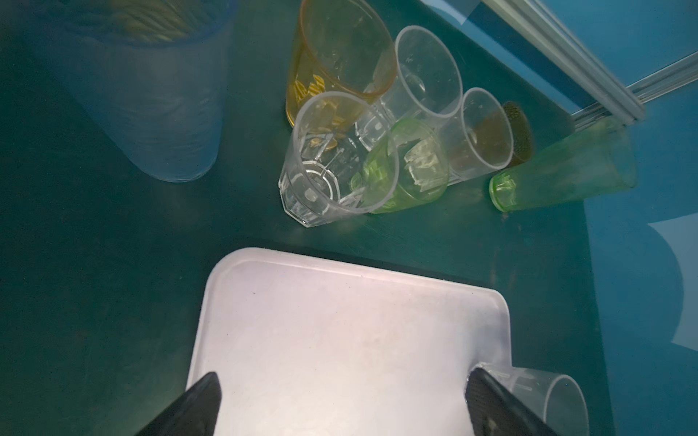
1. Before grasping the tall green tumbler at (587,165), does the gripper need to go left? Answer in JSON.
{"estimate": false}
2. Project the fingertip-to-tall green tumbler at (587,165) vector onto the approach axis: how long is it? Give it in cm. Answer in JSON.
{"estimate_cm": 22.5}
3. Check the wrist cam and decide if the hand goes up or down to aim at the tall green tumbler at (587,165). Answer in JSON.
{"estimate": "up"}
